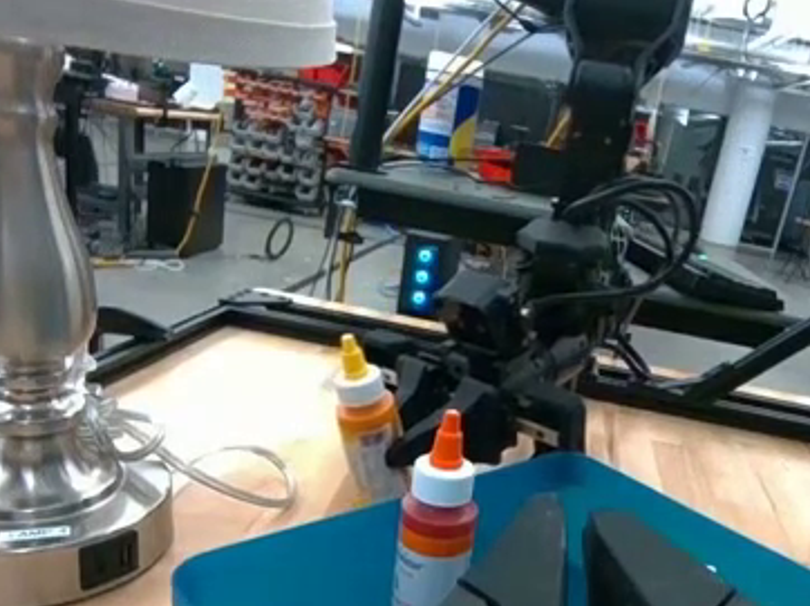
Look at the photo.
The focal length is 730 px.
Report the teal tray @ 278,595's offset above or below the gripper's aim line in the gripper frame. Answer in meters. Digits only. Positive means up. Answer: -0.137
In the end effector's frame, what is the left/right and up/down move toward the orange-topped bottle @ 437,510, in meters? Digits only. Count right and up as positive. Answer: [-0.046, -0.100]
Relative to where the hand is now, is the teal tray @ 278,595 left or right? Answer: left
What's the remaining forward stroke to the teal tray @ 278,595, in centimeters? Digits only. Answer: 17.9
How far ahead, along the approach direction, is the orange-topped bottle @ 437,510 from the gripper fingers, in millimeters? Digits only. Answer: 191
